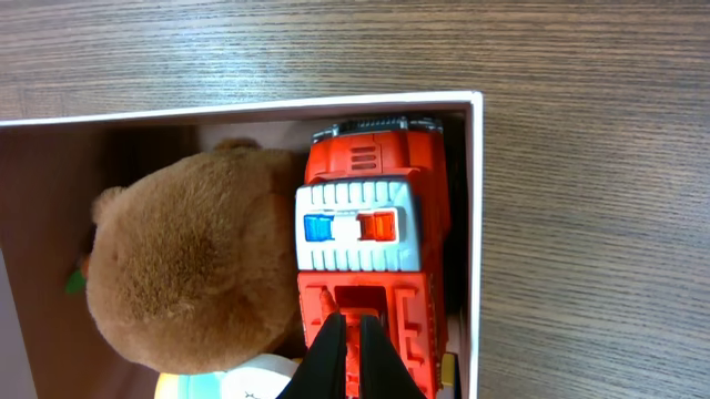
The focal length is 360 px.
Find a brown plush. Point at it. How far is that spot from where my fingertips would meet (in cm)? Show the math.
Where the fingertips would meet: at (350, 330), depth ≈ 9.5 cm
Brown plush: at (193, 293), depth ≈ 12.1 cm
Ahead = object depth - fingertip depth = 12.1 - 9.5 = 2.6 cm
Right of the fingertips ≈ -5.3 cm
Down from the fingertips ≈ -0.3 cm
Straight-line distance = √(ahead² + right² + down²) = √(2.6² + (-5.3)² + (-0.3)²) = 5.9 cm
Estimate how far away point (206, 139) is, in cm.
19.8
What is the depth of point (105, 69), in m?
0.211
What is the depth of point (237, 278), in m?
0.125
